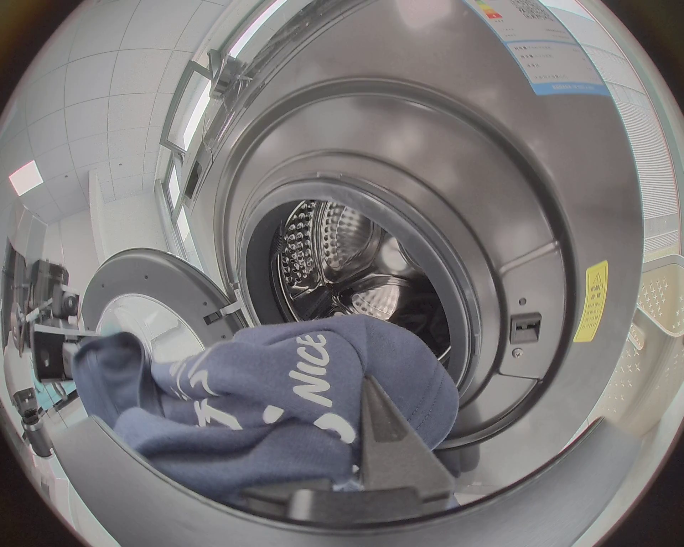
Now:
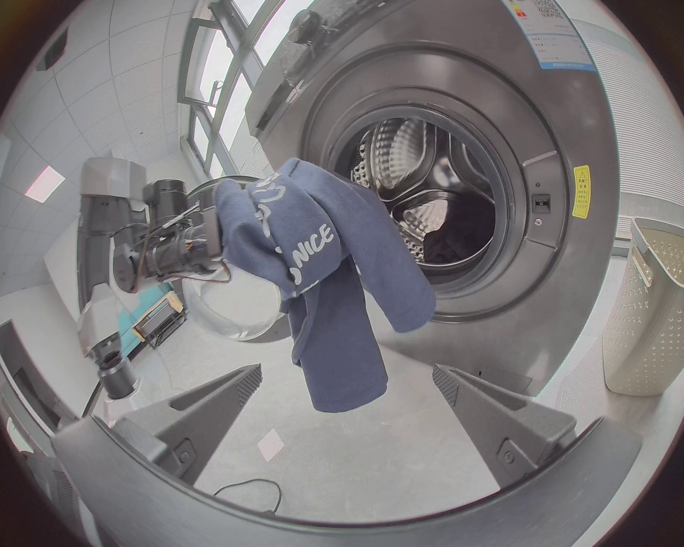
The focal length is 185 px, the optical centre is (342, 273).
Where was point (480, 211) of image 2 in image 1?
[435, 301]
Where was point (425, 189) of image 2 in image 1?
[374, 273]
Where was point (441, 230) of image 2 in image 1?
[389, 324]
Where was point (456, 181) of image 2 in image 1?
[408, 266]
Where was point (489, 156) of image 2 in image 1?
[443, 262]
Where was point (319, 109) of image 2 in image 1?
[230, 183]
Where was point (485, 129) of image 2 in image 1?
[438, 216]
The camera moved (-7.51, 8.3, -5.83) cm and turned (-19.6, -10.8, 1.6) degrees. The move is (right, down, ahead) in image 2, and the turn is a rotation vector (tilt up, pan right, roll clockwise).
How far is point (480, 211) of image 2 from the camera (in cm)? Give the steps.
Same point in image 1: (435, 301)
Lens distortion: too large to triangulate
Estimated depth ≈ 36.0 cm
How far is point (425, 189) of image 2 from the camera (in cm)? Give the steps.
Same point in image 1: (374, 273)
Lens distortion: too large to triangulate
Estimated depth ≈ 47.6 cm
